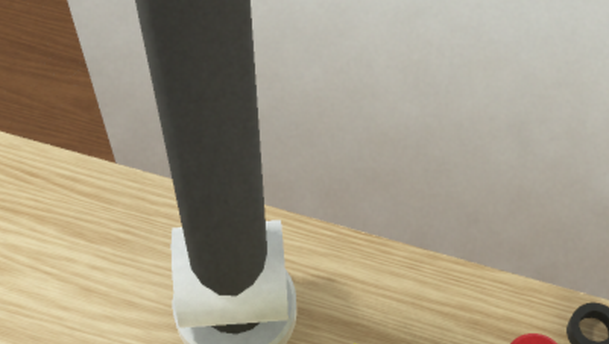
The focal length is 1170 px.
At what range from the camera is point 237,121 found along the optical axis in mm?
800

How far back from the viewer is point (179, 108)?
2.542 feet

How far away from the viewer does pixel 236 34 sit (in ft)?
2.368

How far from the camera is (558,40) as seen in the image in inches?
56.31

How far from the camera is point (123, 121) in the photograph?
196.3cm
